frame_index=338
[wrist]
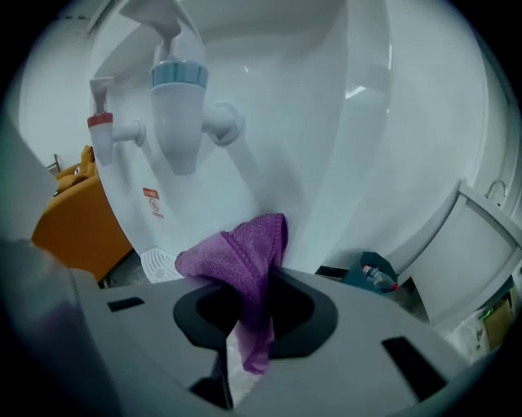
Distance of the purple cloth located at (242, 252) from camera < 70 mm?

nope

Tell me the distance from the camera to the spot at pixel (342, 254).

525 mm

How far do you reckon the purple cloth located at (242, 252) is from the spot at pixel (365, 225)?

555 mm

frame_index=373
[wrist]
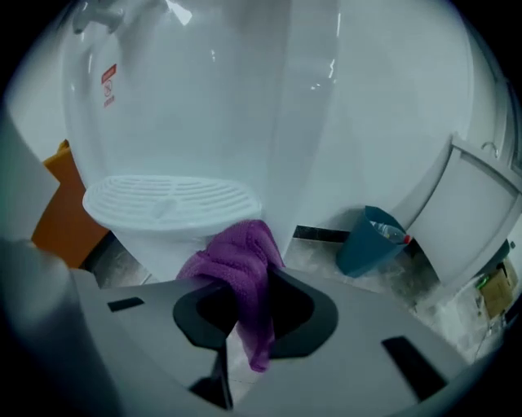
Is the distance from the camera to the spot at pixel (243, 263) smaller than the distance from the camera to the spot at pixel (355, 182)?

yep

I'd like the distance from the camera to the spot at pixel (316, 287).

64 mm

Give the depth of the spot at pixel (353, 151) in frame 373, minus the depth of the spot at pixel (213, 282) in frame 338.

274 mm

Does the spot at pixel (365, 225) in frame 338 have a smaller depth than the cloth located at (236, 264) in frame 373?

nope

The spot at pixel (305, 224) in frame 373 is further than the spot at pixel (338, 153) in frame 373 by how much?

207 mm

